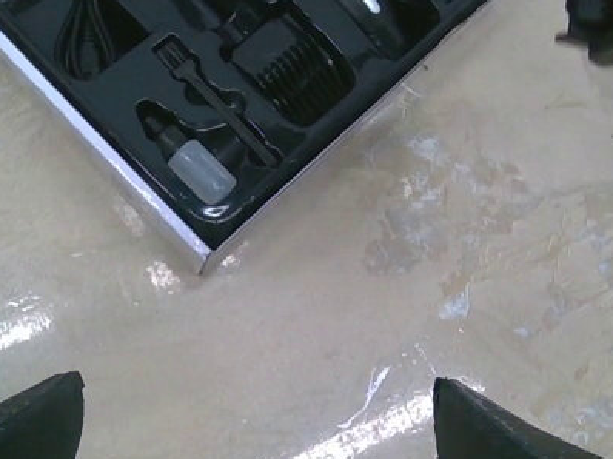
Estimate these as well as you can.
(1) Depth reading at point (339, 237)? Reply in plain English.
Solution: 36.2 cm or so.
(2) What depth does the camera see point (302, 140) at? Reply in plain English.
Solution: Roughly 31.0 cm from the viewpoint.
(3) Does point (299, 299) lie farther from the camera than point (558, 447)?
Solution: Yes
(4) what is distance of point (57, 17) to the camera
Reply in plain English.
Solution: Depth: 33.5 cm.
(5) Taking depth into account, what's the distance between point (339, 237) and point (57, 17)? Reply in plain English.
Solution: Straight line: 20.0 cm.
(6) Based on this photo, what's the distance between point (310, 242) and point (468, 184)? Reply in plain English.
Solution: Estimated: 11.3 cm.
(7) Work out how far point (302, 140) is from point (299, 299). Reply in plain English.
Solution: They're about 9.4 cm apart.
